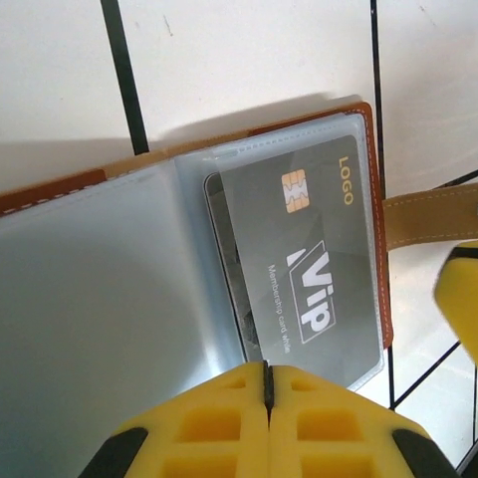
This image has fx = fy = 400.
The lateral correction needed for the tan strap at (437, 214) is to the right.
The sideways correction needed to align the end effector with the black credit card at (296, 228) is eight millimetres right.
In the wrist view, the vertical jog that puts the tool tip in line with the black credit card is twenty-four millimetres up.
